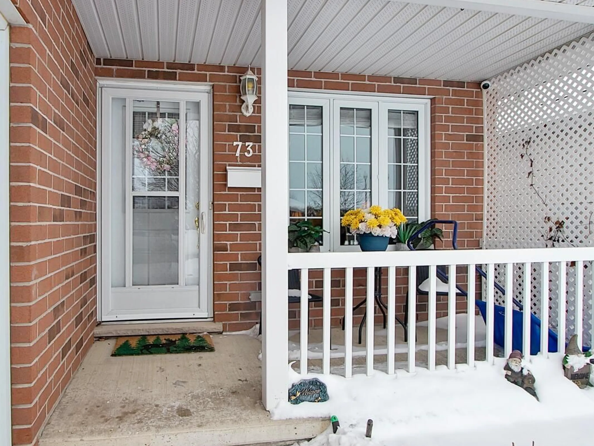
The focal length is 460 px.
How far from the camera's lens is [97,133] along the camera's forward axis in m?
4.01

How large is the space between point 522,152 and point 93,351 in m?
3.99

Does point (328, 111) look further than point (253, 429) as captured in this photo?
Yes

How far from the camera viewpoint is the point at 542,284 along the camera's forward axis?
123 inches

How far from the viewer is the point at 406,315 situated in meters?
4.32

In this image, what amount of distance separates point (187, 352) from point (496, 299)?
2883 mm

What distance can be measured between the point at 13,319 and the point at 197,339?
79.1 inches

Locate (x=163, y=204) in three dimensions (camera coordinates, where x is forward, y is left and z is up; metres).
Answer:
(4.16, 1.20, 0.16)

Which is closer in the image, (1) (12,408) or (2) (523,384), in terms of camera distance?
(1) (12,408)

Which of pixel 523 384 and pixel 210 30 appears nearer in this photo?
pixel 523 384

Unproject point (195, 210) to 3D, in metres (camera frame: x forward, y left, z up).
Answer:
(4.21, 0.92, 0.11)

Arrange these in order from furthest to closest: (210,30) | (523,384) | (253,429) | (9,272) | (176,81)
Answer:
(176,81) → (210,30) → (523,384) → (253,429) → (9,272)

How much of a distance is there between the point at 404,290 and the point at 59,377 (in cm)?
315

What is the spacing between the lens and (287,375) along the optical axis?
256 cm

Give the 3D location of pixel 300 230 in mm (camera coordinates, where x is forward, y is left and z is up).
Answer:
(3799, -29, -62)

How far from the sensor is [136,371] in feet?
10.1

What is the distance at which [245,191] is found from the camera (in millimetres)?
4176

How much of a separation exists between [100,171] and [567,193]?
3.86 metres

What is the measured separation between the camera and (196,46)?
12.1 ft

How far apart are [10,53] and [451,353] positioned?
2.83 m

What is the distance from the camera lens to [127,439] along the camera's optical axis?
2.20 metres

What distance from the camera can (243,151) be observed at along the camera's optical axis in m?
4.17

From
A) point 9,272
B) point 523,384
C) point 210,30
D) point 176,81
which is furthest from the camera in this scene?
point 176,81
